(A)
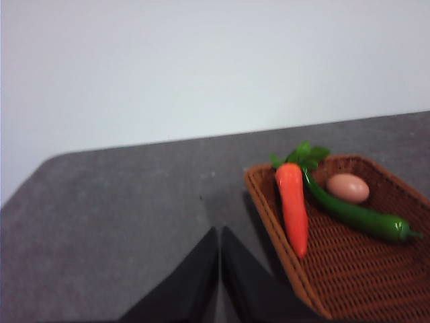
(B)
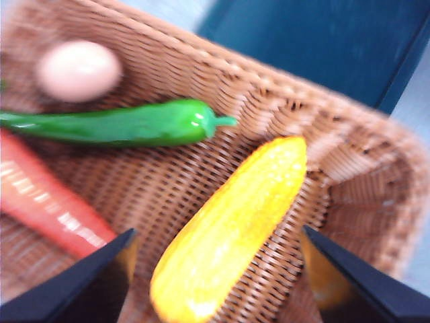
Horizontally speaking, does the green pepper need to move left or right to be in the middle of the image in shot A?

Left.

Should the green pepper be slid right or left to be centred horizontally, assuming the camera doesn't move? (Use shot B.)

Right.

